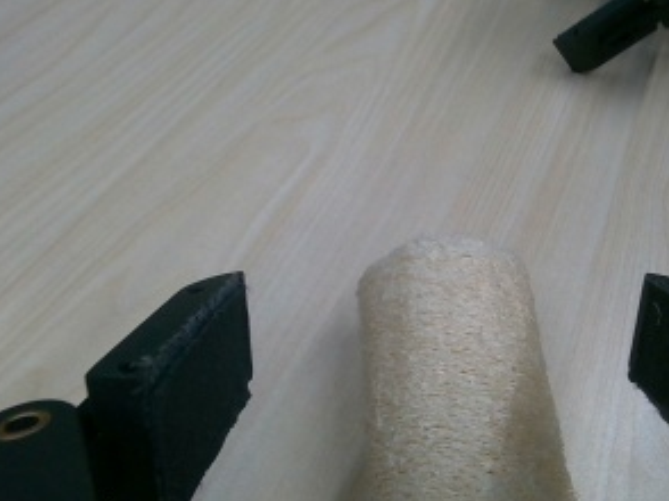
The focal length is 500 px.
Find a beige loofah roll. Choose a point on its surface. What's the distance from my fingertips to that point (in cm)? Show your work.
Where the fingertips would meet: at (440, 301), depth ≈ 11.4 cm
Beige loofah roll: at (467, 463), depth ≈ 10.2 cm
Ahead = object depth − fingertip depth = 10.2 − 11.4 = -1.2 cm
Right of the fingertips ≈ 0.5 cm
Down from the fingertips ≈ 3.3 cm
Straight-line distance = √(ahead² + right² + down²) = √((-1.2)² + 0.5² + 3.3²) = 3.5 cm
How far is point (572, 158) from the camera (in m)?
0.215
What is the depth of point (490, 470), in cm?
10.2
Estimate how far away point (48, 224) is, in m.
0.185
